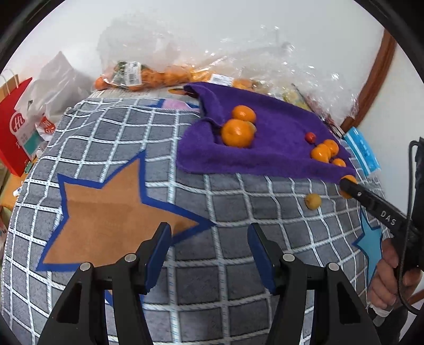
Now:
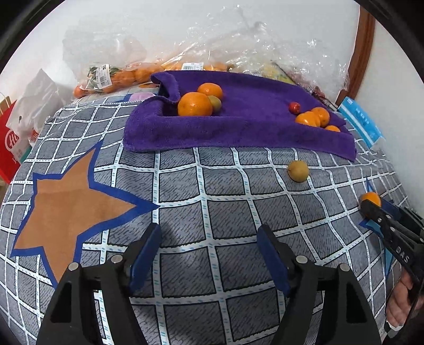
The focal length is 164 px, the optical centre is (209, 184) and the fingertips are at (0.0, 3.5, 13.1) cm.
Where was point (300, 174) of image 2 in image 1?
[314, 204]
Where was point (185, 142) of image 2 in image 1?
[231, 168]
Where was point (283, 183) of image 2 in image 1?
[301, 210]
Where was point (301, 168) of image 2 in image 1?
[316, 199]
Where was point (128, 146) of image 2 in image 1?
[181, 165]
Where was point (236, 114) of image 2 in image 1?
[266, 142]
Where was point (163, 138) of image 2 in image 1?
[213, 163]
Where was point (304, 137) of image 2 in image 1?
[318, 170]
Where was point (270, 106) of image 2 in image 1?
[291, 133]
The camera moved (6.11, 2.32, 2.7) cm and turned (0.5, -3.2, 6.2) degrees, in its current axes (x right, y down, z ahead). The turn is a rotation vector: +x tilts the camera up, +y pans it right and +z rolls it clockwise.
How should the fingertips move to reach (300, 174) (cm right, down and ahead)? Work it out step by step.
In image 1: (314, 204)
Lens distortion: too large to triangulate
Estimated depth ≈ 15.3 cm
Right of the camera ≈ 9.6 cm
Down from the camera ≈ -1.1 cm
Offset = (right, down, depth) − fingertips = (9.6, -1.1, 15.3) − (0.0, 3.5, 13.1) = (9.6, -4.6, 2.2) cm
Between the fingers? no
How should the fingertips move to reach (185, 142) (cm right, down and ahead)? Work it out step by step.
In image 1: (231, 168)
Lens distortion: small
With the camera's turn undone = (231, 168) rotated by (-0.5, 3.2, -6.2) degrees = (239, 167)
Parallax in x = 239 − 185 = 54 px
Pixels from centre = 239 − 209 = 30 px
Depth = (focal length × move right − pixels from centre × move ahead) / parallax = (164 × 6.11 − 30 × 2.7) / 54 = (1002.04 − 81) / 54 = 921.04 / 54 = 17.1 cm
Right of the camera ≈ -2.6 cm
Down from the camera ≈ -4.5 cm
Offset = (right, down, depth) − fingertips = (-2.6, -4.5, 17.1) − (0.0, 3.5, 13.1) = (-2.6, -8.0, 4.0) cm
Between the fingers? no
